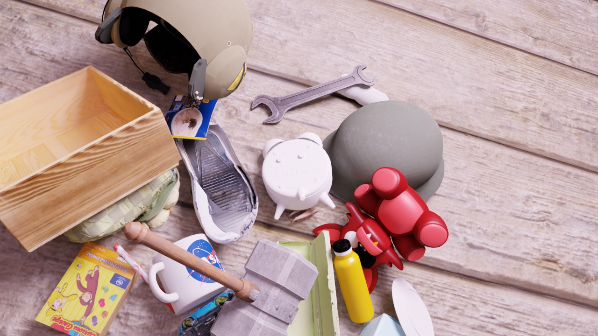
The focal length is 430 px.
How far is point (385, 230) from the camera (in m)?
0.674
